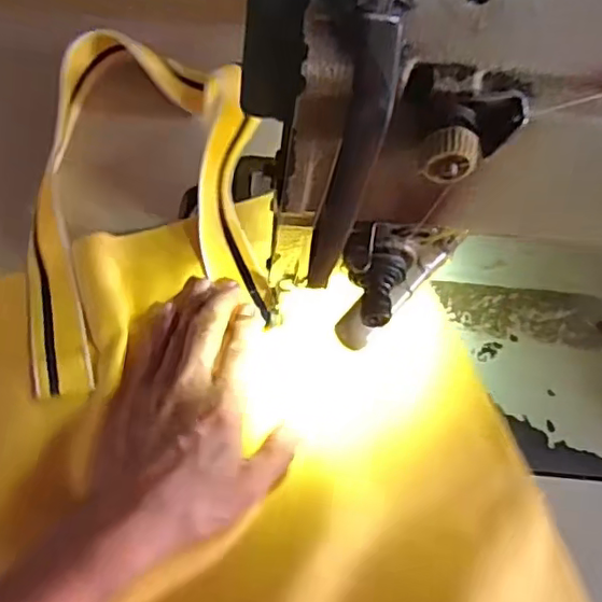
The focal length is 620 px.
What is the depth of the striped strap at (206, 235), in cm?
39.4
